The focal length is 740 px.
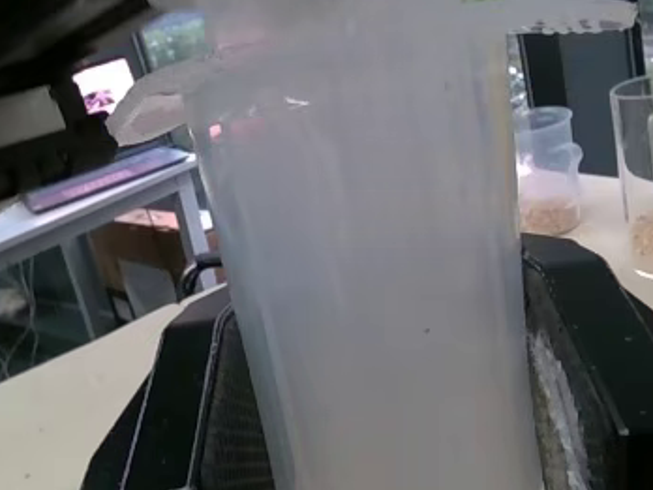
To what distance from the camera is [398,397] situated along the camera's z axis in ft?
0.253

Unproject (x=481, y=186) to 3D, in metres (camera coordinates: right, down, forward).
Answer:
(0.016, -0.006, 0.075)

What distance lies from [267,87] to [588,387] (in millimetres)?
40

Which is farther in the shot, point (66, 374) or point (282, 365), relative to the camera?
point (66, 374)

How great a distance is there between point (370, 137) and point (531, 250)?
0.085 feet

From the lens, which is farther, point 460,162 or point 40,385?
point 40,385

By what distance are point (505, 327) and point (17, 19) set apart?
0.205 feet

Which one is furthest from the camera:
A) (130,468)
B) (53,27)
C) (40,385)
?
(40,385)

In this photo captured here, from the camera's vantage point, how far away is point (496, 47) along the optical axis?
2.85 inches

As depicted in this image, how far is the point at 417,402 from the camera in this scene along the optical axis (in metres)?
0.078

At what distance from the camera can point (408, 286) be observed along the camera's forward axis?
0.074 metres

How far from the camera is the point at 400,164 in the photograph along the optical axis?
7.2 cm

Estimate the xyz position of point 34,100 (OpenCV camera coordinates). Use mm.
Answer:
(-44, -22, 111)

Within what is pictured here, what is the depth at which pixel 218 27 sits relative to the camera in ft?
0.237

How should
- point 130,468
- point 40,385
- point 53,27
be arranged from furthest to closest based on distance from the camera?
point 40,385
point 53,27
point 130,468

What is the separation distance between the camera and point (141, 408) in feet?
0.229

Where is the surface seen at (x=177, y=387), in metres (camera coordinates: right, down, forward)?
(-0.014, 0.014, 0.072)

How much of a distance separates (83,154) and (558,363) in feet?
0.263

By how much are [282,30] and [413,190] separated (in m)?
0.020

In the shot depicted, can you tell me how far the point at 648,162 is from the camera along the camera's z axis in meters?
0.465

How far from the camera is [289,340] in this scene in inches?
3.05
